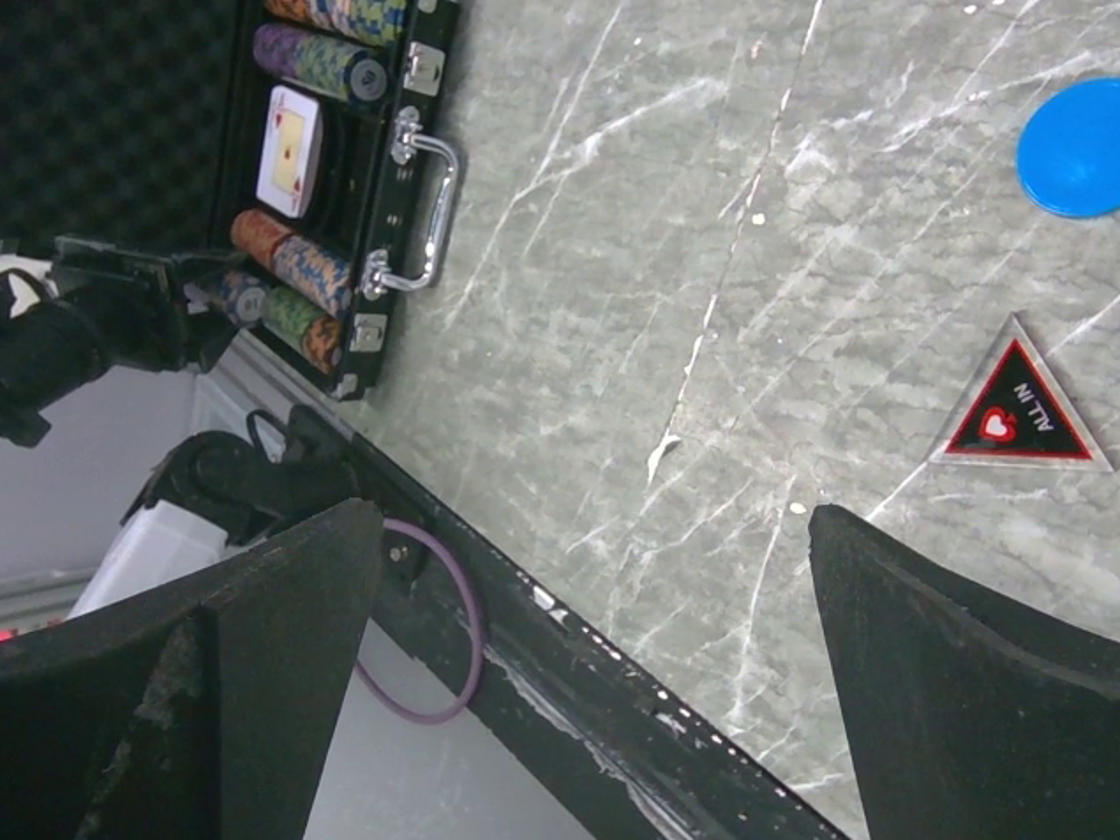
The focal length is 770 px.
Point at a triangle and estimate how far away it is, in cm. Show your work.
Position in the image: (1015, 424)
Endpoints: (951, 463), (1062, 391)
Size in the image = sqrt((1062 - 951)**2 + (463 - 391)**2) = 132 px
True size ~ 5.1 cm
Distance = focal length * true size / size in the image = 770 * 5.1 / 132 = 29.7 cm
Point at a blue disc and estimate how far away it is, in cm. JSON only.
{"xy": [1097, 133], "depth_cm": 28.2}
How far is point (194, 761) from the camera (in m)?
0.086
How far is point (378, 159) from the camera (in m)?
0.504
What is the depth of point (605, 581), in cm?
45.6
